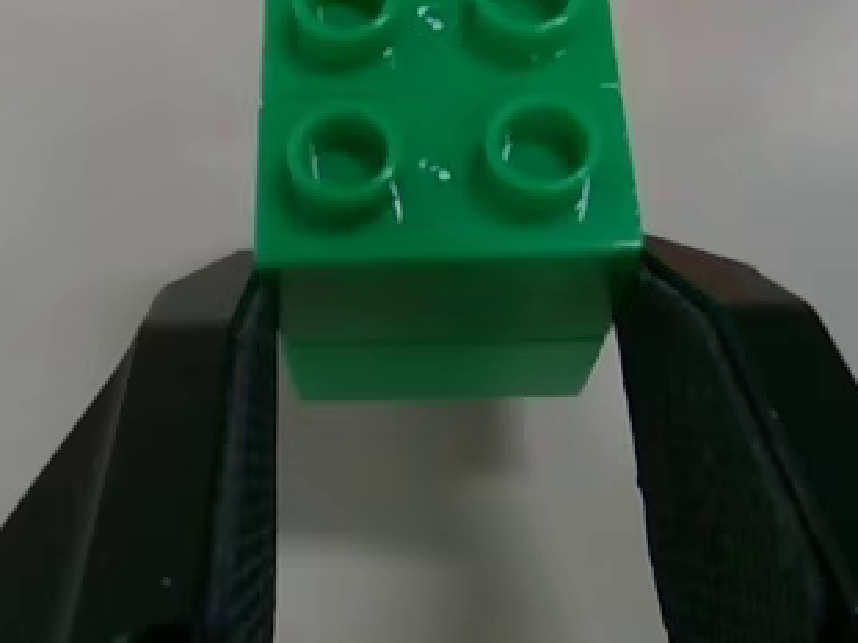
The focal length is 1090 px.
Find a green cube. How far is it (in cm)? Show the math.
Location: (448, 211)
Endpoints: (258, 181), (630, 170)
Apparent size = sqrt((630 - 258)^2 + (181 - 170)^2) = 372 px
True size ≈ 3.2 cm
Distance = focal length * true size / apparent size = 1090 * 3.2 / 372 = 9.4 cm
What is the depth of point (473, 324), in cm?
10.1
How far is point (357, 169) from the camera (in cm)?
9.5
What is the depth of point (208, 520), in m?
0.064
